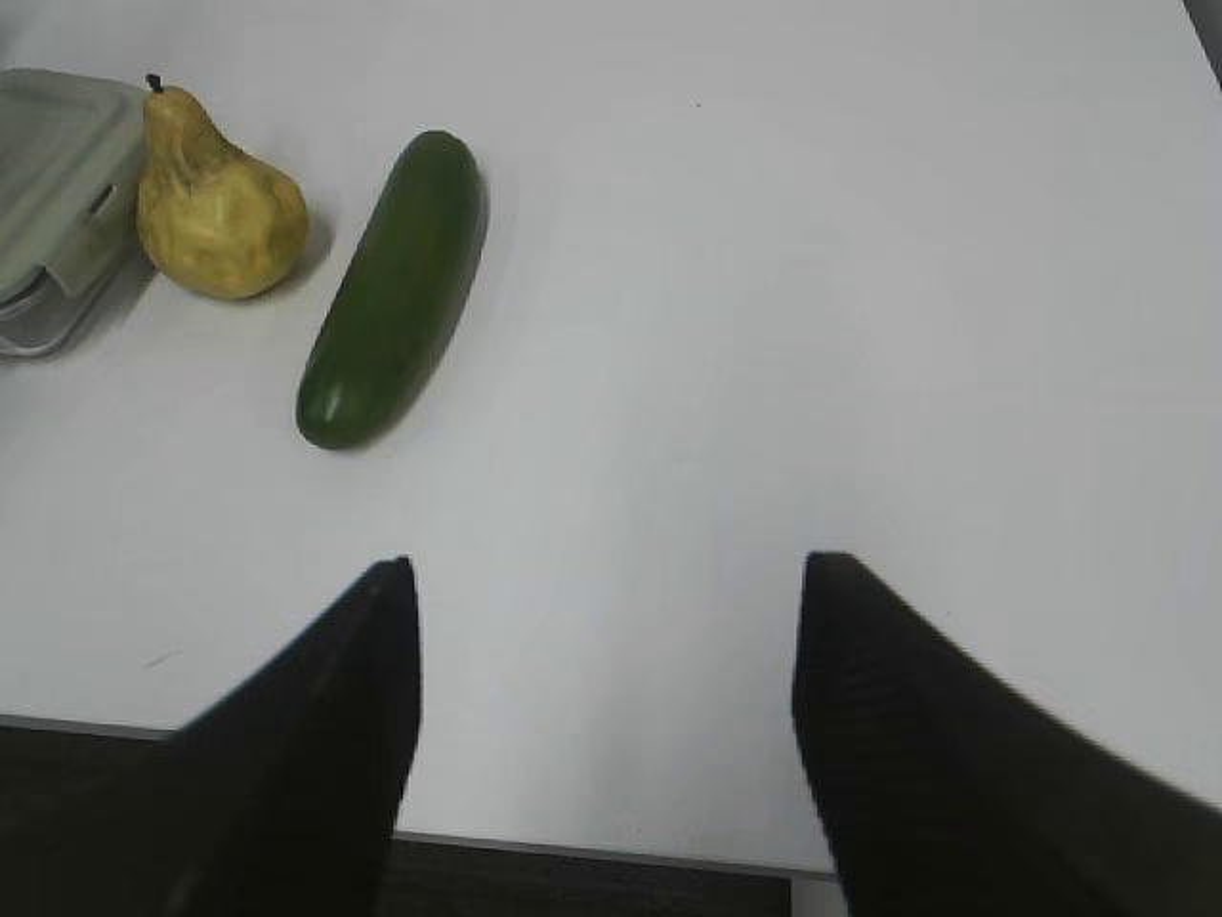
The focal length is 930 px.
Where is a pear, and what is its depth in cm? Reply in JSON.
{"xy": [216, 201], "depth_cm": 41.3}
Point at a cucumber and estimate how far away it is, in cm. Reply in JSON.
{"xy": [396, 287], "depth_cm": 41.4}
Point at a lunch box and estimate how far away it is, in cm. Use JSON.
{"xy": [58, 172], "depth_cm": 41.2}
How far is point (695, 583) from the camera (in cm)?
37.6
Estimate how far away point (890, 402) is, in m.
0.425
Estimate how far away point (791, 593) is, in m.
0.374
